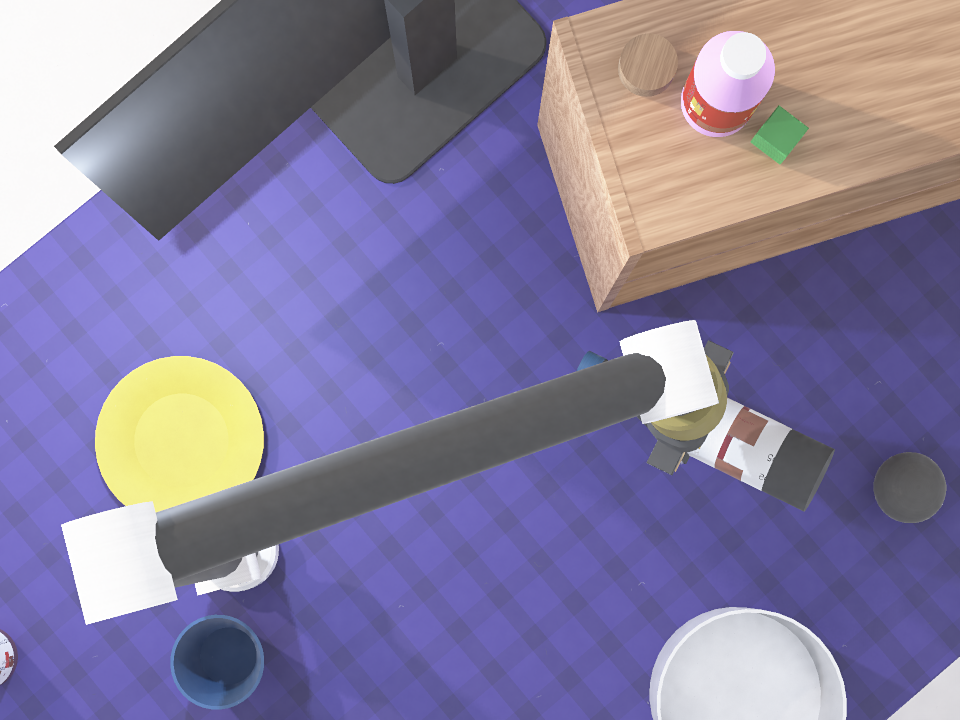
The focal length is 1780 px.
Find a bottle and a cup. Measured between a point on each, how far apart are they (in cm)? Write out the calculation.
Bottle: pixel (727, 83), depth ≈ 125.4 cm
Cup: pixel (217, 662), depth ≈ 168.8 cm
Difference across the image ≈ 64.0 cm
Depth difference = 168.8 − 125.4 = 43.4 cm
Distance = √(difference across the image² + depth difference²) = √(64.0² + 43.4²) = 77.3 cm
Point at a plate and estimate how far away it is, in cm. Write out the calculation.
Pixel: (177, 433)
Edge pixels: (96, 455), (255, 403)
Apparent size = √((255 − 96)² + (455 − 403)²) = 167 px
True size ≈ 15.8 cm
Depth = focal length × true size / apparent size = 1780 × 15.8 / 167 = 168.4 cm
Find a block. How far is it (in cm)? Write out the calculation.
Pixel: (779, 134)
Edge pixels: (765, 153), (793, 116)
Apparent size = √((793 − 765)² + (153 − 116)²) = 46 px
True size ≈ 3.5 cm
Depth = focal length × true size / apparent size = 1780 × 3.5 / 46 = 135.4 cm
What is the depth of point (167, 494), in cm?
169.9
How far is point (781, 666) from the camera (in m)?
1.689
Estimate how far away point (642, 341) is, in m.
1.296
